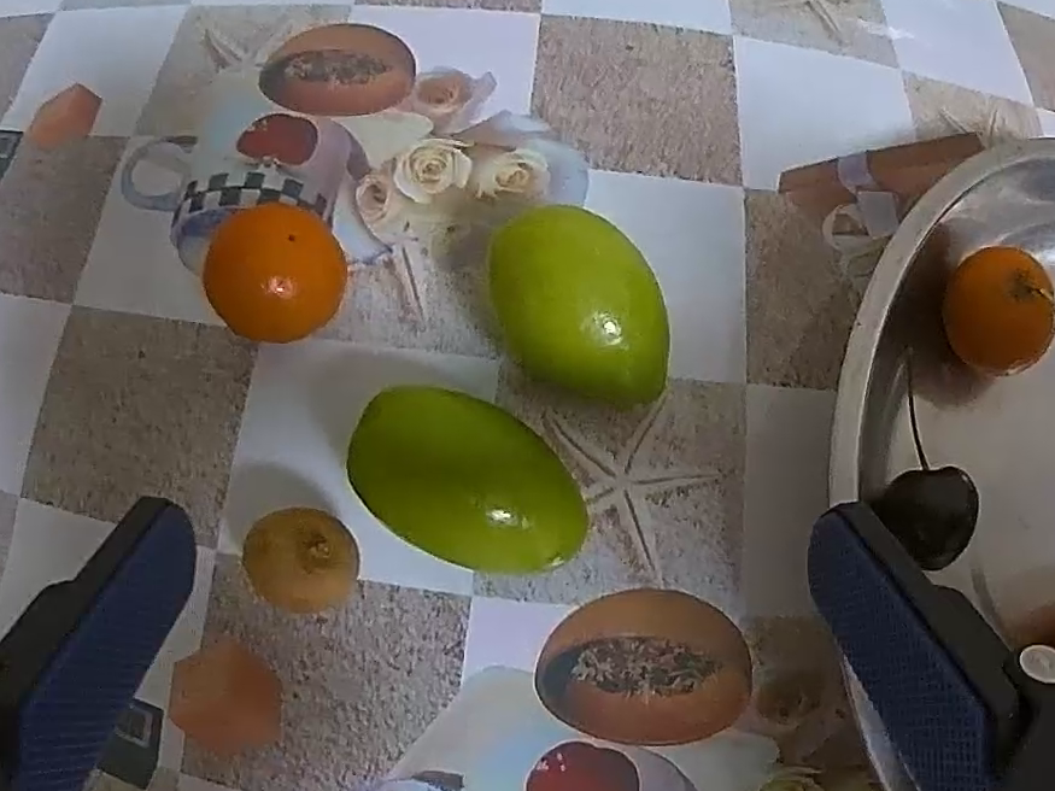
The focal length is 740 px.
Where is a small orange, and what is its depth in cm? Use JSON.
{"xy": [275, 271], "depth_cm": 17.7}
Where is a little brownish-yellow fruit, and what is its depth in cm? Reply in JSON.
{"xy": [300, 557], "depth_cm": 15.4}
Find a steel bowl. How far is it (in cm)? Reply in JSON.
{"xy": [857, 404], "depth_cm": 15.5}
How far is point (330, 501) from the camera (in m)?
0.180
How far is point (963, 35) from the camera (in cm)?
24.6
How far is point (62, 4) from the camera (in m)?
0.260
